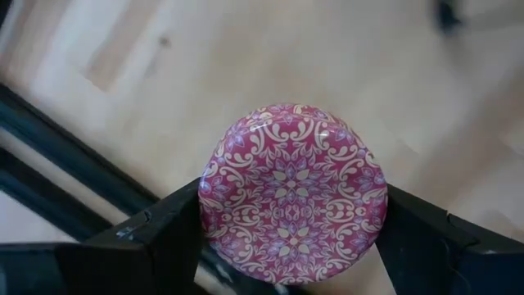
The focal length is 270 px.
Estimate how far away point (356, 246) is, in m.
0.088
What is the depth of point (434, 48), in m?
0.186
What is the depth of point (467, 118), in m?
0.196
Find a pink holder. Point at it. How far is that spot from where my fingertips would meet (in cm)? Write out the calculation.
Where the fingertips would meet: at (288, 196), depth ≈ 11.0 cm
Pink holder: at (293, 188), depth ≈ 8.4 cm
Ahead = object depth − fingertip depth = 8.4 − 11.0 = -2.6 cm
Right of the fingertips ≈ -0.1 cm
Down from the fingertips ≈ -0.7 cm
Straight-line distance = √(ahead² + right² + down²) = √((-2.6)² + (-0.1)² + (-0.7)²) = 2.7 cm
